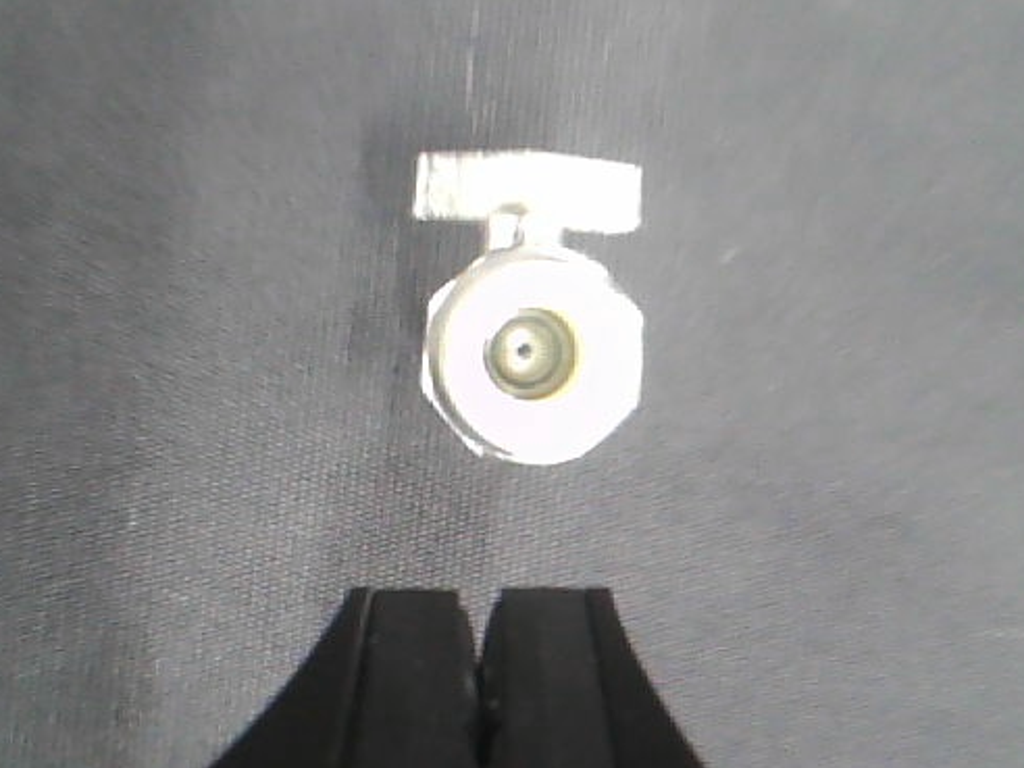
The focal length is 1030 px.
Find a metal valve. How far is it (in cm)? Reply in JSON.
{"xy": [533, 336], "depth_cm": 20.8}
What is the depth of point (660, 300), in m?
0.271
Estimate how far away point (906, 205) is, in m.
0.269
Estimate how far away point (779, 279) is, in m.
0.271
